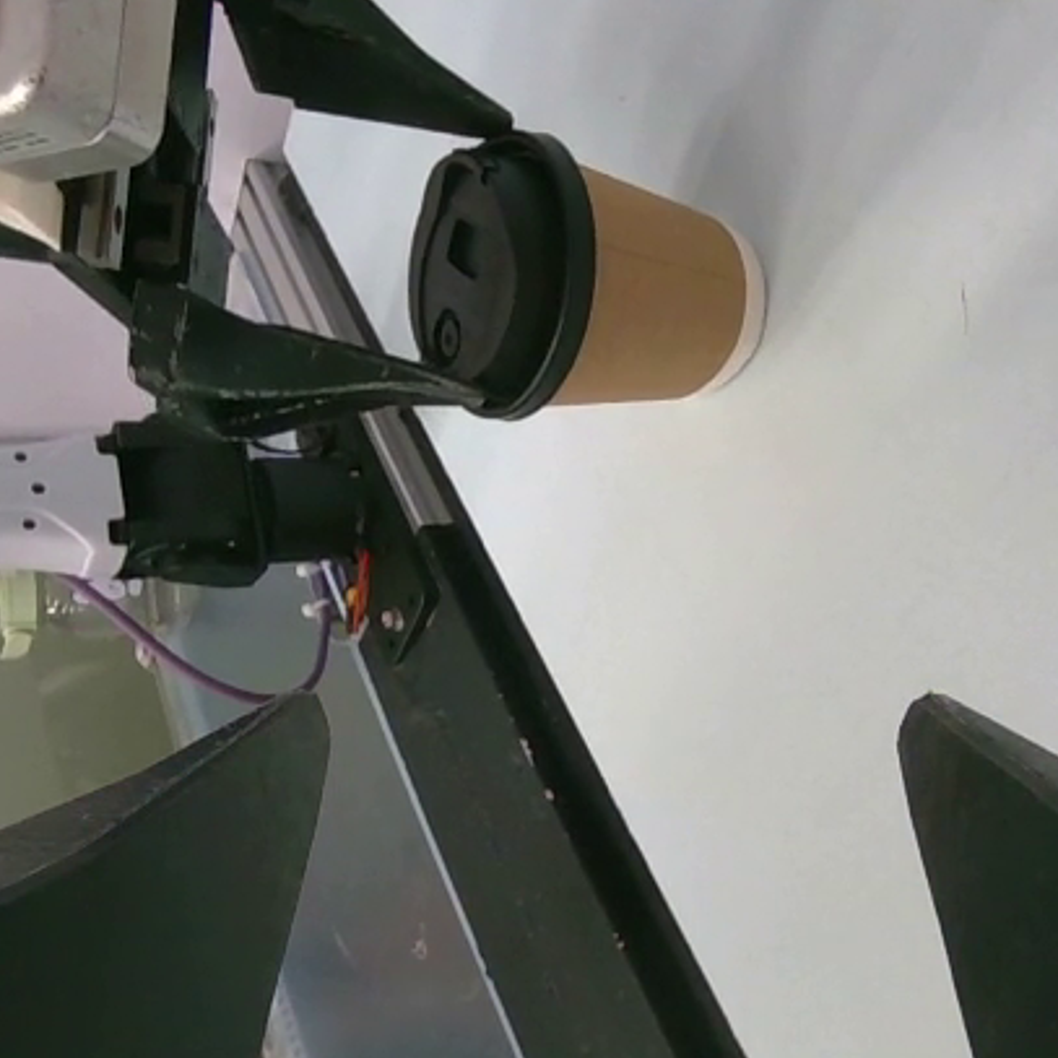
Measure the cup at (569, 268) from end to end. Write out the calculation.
Physical span ~ 11.3 cm
Edges: (413, 287), (748, 248)
Apparent span = sqrt((748 - 413)**2 + (287 - 248)**2) = 337 px
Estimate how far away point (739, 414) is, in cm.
36.9
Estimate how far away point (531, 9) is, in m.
0.45
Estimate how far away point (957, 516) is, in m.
0.30
